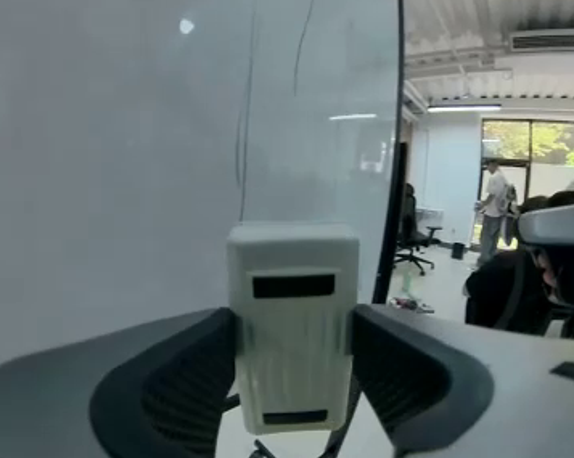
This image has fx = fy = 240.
The depth at the white ribbed eraser at (295,330) is 0.10 m.
Pixel (436,282) appears at a camera distance of 2.82 m.
The offset in depth of pixel (452,172) relative to pixel (381,280) is 3.76 m.
The segment joining pixel (86,139) and pixel (89,278) has a length of 0.10 m.
From the viewpoint of this photo, pixel (86,139) is 0.13 m away.
As far as I can tell, pixel (89,278) is 0.15 m from the camera.
Along the camera's viewing axis, pixel (410,50) is 2.56 m out.
